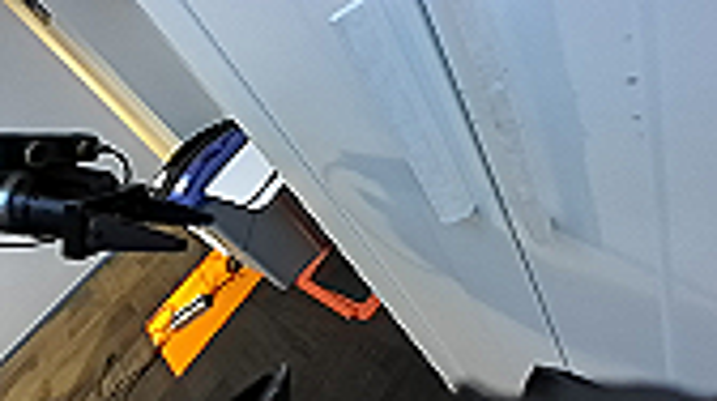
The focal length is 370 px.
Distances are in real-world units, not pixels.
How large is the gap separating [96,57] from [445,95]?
1788mm

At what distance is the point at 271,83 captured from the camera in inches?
16.01

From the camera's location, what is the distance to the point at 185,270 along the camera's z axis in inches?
88.25

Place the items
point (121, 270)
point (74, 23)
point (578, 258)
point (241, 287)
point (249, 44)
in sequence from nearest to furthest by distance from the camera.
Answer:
point (578, 258) < point (249, 44) < point (74, 23) < point (241, 287) < point (121, 270)

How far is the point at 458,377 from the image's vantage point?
0.932 metres

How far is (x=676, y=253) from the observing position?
9.45 inches

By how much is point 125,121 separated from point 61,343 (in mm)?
1580

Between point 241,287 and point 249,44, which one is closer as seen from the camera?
point 249,44

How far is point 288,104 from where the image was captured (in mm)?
417

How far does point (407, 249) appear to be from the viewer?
0.518m

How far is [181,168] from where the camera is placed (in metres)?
1.565

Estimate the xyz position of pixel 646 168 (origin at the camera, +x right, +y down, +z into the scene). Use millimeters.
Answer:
(169, -20, 210)

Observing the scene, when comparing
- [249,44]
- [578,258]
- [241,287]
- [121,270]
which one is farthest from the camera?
[121,270]

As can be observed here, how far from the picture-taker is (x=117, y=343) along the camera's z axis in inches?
81.13

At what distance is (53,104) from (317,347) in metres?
1.680

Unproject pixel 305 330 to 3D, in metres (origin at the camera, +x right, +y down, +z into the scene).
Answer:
(-0.171, 0.503, 1.474)

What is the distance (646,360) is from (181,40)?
2.021ft

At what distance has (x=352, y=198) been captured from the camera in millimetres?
504

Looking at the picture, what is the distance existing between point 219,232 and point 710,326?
4.689ft

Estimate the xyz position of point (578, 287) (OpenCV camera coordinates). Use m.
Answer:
(0.211, 0.077, 0.340)

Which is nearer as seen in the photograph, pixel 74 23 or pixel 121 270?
pixel 74 23

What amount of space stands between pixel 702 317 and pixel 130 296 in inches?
107.45

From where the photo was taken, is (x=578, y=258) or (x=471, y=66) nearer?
(x=471, y=66)
